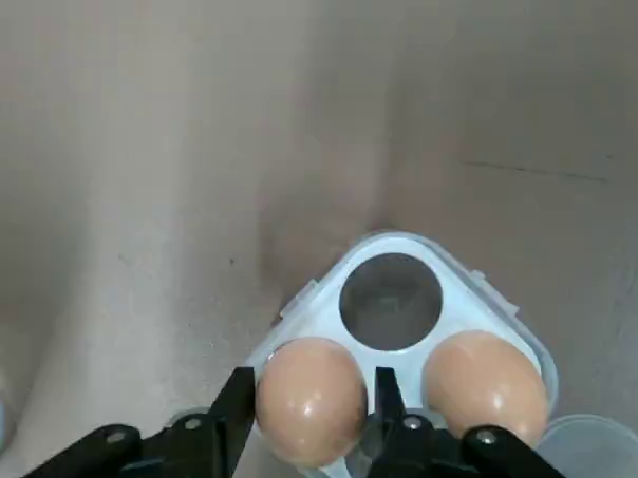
the brown egg at pixel <310, 399> distance (gripper tips): 2.7 cm
